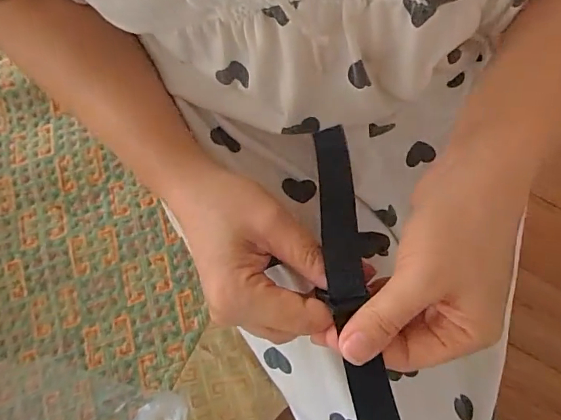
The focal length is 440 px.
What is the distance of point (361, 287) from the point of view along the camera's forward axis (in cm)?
22.3

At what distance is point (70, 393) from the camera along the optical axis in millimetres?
419

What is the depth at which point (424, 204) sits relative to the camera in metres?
0.201

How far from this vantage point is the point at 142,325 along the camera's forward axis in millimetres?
427

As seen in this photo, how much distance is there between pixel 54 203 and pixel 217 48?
11.75 inches

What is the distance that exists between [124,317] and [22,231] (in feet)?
0.445

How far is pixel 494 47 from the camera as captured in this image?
243 millimetres

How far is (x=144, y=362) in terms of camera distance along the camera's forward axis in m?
0.421

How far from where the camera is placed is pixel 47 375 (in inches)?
16.72

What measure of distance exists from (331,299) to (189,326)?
0.239 m

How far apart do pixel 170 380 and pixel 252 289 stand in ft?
0.787

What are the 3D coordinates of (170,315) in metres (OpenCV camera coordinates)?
(-0.105, 0.101, 0.429)

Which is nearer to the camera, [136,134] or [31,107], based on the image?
[136,134]

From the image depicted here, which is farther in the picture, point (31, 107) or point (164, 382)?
point (31, 107)

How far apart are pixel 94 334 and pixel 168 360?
0.076 m

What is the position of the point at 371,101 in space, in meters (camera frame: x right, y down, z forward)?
(0.056, -0.067, 0.271)

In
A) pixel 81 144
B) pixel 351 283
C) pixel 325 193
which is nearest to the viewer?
pixel 351 283

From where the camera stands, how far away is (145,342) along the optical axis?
16.70 inches

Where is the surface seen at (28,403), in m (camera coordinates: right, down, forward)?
(-0.234, 0.180, 0.422)

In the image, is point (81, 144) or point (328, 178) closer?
point (328, 178)

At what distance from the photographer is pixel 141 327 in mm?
427

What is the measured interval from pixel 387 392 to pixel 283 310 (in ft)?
0.207

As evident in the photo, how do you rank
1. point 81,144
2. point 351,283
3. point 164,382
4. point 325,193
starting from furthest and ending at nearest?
1. point 81,144
2. point 164,382
3. point 325,193
4. point 351,283
